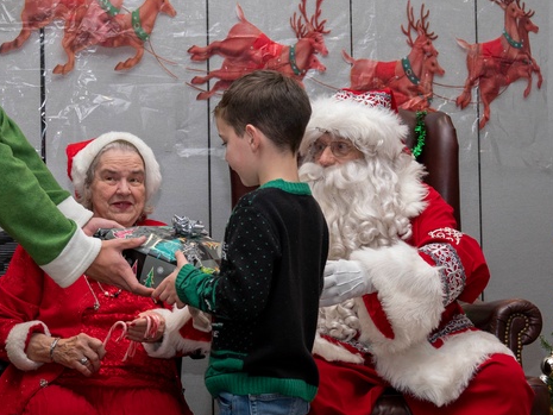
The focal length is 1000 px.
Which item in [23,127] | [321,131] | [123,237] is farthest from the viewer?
[23,127]

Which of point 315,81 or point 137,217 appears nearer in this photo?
point 137,217

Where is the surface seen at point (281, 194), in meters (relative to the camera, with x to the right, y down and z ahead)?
(0.01, -0.03, 2.10)

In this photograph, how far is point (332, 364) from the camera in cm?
288

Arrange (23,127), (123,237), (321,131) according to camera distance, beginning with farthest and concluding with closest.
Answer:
(23,127)
(321,131)
(123,237)

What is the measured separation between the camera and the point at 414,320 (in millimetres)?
2722

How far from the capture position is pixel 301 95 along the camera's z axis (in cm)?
219

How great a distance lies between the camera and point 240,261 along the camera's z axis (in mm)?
2026

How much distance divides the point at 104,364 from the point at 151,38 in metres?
1.60

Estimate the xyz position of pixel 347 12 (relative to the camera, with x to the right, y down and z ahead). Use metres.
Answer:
(0.31, -0.84, 4.27)

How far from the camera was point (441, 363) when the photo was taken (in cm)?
277

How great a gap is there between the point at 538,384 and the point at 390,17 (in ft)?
6.40

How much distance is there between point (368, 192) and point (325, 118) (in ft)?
0.87

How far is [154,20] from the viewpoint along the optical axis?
3970mm

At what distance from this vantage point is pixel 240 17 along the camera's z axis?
4101 mm

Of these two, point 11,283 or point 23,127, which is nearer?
point 11,283

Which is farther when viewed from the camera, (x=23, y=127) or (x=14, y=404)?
(x=23, y=127)

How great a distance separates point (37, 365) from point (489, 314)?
4.44 feet

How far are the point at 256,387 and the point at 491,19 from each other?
2.97 meters

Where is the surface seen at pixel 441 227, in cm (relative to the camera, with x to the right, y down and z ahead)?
(50, 6, 300)

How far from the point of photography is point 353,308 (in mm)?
2977

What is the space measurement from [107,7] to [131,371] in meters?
1.66

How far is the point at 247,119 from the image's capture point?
2.17 m
